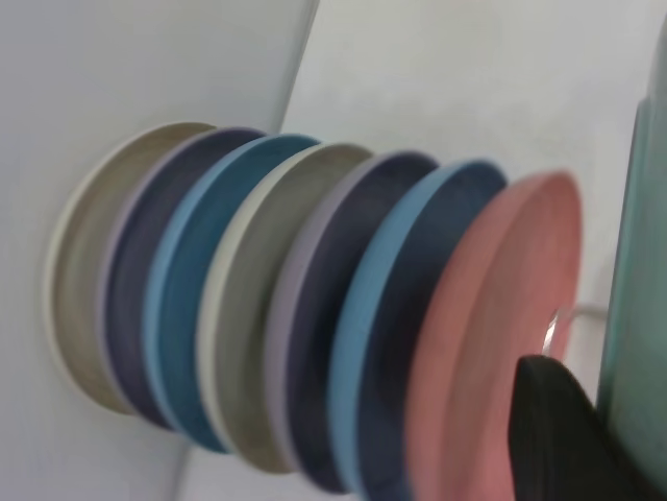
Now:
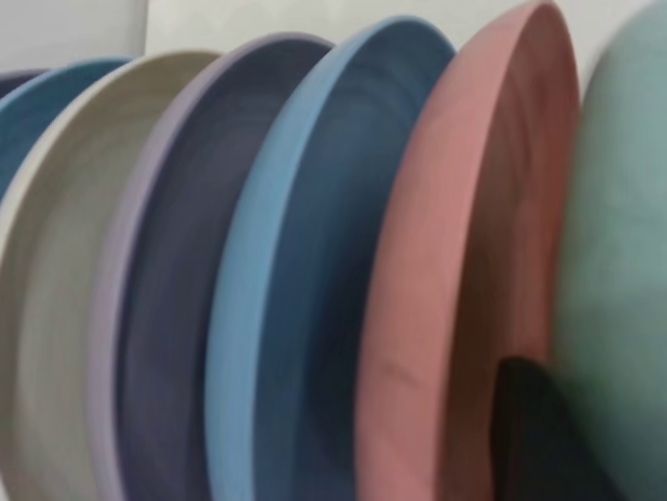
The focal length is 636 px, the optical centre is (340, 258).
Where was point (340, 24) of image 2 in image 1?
[427, 132]
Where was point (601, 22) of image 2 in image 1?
[607, 179]
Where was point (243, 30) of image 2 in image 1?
[356, 118]
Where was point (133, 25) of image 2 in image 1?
[278, 94]
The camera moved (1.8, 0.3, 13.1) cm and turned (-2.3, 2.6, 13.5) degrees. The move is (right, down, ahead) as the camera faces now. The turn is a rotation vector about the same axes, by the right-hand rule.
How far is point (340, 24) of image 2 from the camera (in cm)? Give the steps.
Match in image 1: (427, 132)
Lens distortion: small
Without the rotation = (427, 132) rotated by (2.3, -2.6, -13.5) degrees = (364, 92)
Parallax in y = 92 - 24 = 68 px
Pixels from centre = 92 - 258 = -166 px
Depth = (focal length * move down - pixels from centre * move ahead) / parallax = (636 * 0.3 - (-166) * 13.1) / 68 = (190.8 - (-2174.6)) / 68 = 2365.4 / 68 = 34.8 cm
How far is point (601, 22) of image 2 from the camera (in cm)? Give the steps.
Match in image 1: (607, 179)
Lens distortion: small
Without the rotation = (607, 179) rotated by (2.3, -2.6, -13.5) degrees = (547, 98)
Parallax in y = 98 - 22 = 76 px
Pixels from centre = 98 - 258 = -160 px
Depth = (focal length * move down - pixels from centre * move ahead) / parallax = (636 * 0.3 - (-160) * 13.1) / 76 = (190.8 - (-2096)) / 76 = 2286.8 / 76 = 30.1 cm
